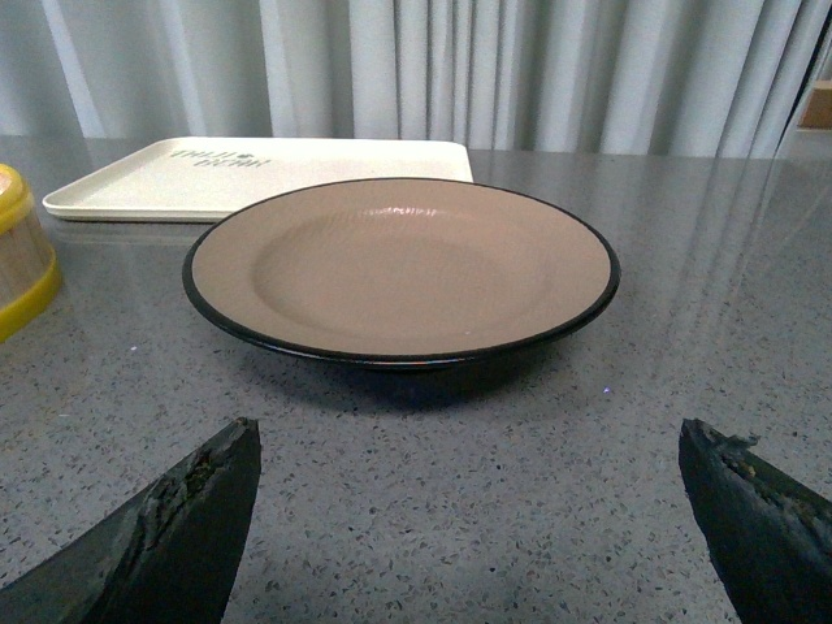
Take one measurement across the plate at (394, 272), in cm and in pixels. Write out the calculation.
True size ≈ 21.1 cm
Edge pixels: (183, 273), (619, 273)
Apparent size = 619 − 183 = 436 px
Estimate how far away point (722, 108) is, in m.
0.639
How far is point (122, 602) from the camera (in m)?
0.063
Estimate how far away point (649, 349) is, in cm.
28.7
